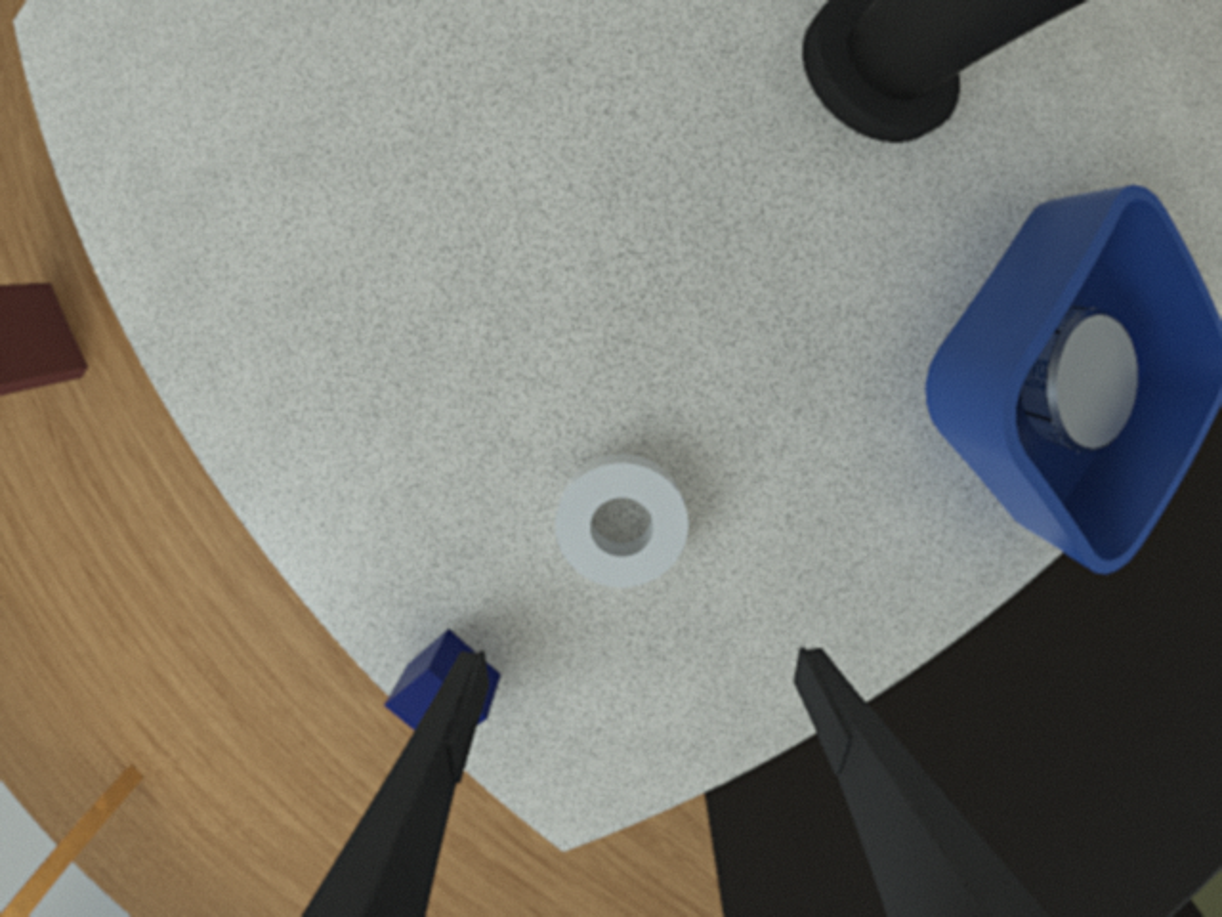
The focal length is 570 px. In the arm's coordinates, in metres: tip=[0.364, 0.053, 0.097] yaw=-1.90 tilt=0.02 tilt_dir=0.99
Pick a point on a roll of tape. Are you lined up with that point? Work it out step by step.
Roll of tape: pixel (631, 554)
Spot straight below the gripper: (632, 492)
Gap right in the picture ~ 0.000 m
Gap up in the picture ~ -0.028 m
Picture right, in the arm's axes = (cos(yaw), sin(yaw)) = (cos(-1.90), sin(-1.90)) = (-0.323, -0.946)
Picture up, in the arm's axes = (-sin(yaw), cos(yaw)) = (0.946, -0.323)
Move = gap right * picture right + gap up * picture up = 0.000 * (-0.323, -0.946) + (-0.028) * (0.946, -0.323) = (-0.026, 0.009) m
New position = tip + move = (0.364, 0.053) + (-0.026, 0.009) = (0.338, 0.062) m
Length of the move = sqrt((-0.026)**2 + 0.009**2) = 0.028 m
Lined up (within 0.02 m)? 0.028 >= 0.02, so no
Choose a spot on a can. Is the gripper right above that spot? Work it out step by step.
Can: pixel (1081, 381)
Spot straight below the gripper: (632, 492)
Gap right in the picture ~ 0.252 m
Gap up in the picture ~ 0.076 m
Picture right, in the arm's axes = (cos(yaw), sin(yaw)) = (cos(-1.90), sin(-1.90)) = (-0.323, -0.946)
Picture up, in the arm's axes = (-sin(yaw), cos(yaw)) = (0.946, -0.323)
Move = gap right * picture right + gap up * picture up = 0.252 * (-0.323, -0.946) + 0.076 * (0.946, -0.323) = (-0.010, -0.263) m
New position = tip + move = (0.364, 0.053) + (-0.010, -0.263) = (0.354, -0.210) m
Length of the move = sqrt((-0.010)**2 + (-0.263)**2) = 0.263 m
Lined up (within 0.02 m)? 0.263 >= 0.02, so no
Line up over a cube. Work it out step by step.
Cube: pixel (430, 679)
Spot straight below the gripper: (632, 492)
Gap right in the picture ~ -0.106 m
Gap up in the picture ~ -0.094 m
Picture right, in the arm's axes = (cos(yaw), sin(yaw)) = (cos(-1.90), sin(-1.90)) = (-0.323, -0.946)
Picture up, in the arm's axes = (-sin(yaw), cos(yaw)) = (0.946, -0.323)
Move = gap right * picture right + gap up * picture up = -0.106 * (-0.323, -0.946) + (-0.094) * (0.946, -0.323) = (-0.055, 0.131) m
New position = tip + move = (0.364, 0.053) + (-0.055, 0.131) = (0.309, 0.184) m
Length of the move = sqrt((-0.055)**2 + 0.131**2) = 0.142 m
Already lined up (within 0.02 m)? 0.142 >= 0.02, so no
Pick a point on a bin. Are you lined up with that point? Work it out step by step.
Bin: pixel (1018, 327)
Spot straight below the gripper: (632, 492)
Gap right in the picture ~ 0.181 m
Gap up in the picture ~ 0.099 m
Picture right, in the arm's axes = (cos(yaw), sin(yaw)) = (cos(-1.90), sin(-1.90)) = (-0.323, -0.946)
Picture up, in the arm's axes = (-sin(yaw), cos(yaw)) = (0.946, -0.323)
Move = gap right * picture right + gap up * picture up = 0.181 * (-0.323, -0.946) + 0.099 * (0.946, -0.323) = (0.035, -0.203) m
New position = tip + move = (0.364, 0.053) + (0.035, -0.203) = (0.399, -0.150) m
Length of the move = sqrt(0.035**2 + (-0.203)**2) = 0.206 m
Lined up (within 0.02 m)? 0.206 >= 0.02, so no
